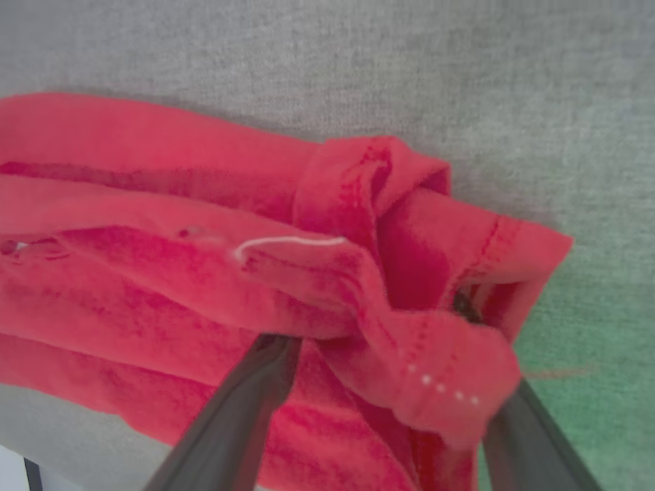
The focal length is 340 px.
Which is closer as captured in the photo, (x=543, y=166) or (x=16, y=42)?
(x=543, y=166)

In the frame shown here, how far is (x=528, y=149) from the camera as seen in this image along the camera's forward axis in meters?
0.076

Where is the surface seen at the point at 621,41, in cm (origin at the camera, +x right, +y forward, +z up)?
(6.6, 6.6, 4.6)

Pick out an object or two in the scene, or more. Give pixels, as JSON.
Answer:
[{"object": "bunched red hem", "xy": [435, 367]}]

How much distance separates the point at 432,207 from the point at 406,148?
0.051 feet

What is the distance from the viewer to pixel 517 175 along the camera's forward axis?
0.255 feet

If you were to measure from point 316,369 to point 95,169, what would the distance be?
10.2cm

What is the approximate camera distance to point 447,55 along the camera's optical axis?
0.267 ft

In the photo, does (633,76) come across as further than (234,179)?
No

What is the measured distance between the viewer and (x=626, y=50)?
0.215 ft

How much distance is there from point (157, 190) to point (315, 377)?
77 millimetres

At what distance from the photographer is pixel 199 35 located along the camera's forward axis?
4.40 inches

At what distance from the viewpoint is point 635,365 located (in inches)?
2.85

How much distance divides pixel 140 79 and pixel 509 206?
13.0 cm

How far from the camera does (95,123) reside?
119mm

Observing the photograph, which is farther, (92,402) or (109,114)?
(92,402)

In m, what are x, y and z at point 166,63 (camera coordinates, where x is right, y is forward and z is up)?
(-0.055, 0.119, 0.062)

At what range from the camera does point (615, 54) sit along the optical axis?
6.7cm
